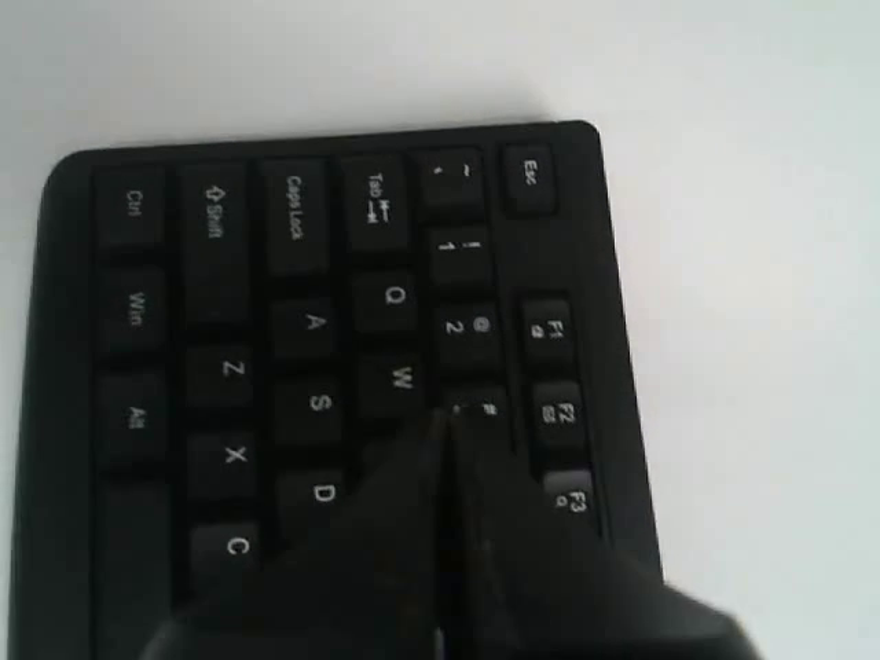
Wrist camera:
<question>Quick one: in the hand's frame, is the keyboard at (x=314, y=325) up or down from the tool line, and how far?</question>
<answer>Up 0.6 inches.</answer>
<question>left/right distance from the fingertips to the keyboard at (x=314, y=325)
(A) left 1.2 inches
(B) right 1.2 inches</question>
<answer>(A) left 1.2 inches</answer>
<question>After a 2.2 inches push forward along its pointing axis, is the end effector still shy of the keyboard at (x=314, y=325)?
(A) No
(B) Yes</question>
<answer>(A) No</answer>
